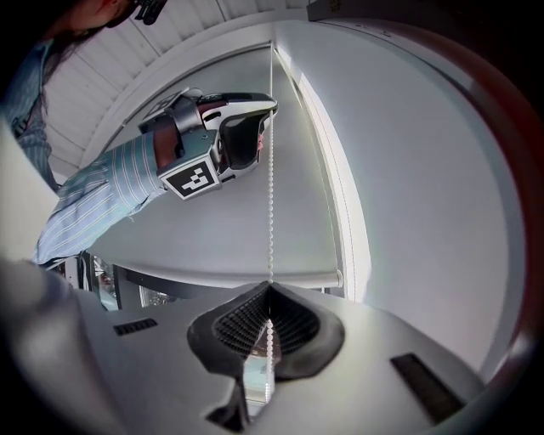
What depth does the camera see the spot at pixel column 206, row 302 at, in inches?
2.6 in
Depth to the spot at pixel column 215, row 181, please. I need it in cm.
14.5 cm
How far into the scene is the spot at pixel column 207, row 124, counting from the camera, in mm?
132 mm
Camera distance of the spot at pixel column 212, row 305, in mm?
65 mm
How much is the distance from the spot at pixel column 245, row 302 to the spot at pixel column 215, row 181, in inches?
5.2 in
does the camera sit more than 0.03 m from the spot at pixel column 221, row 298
yes
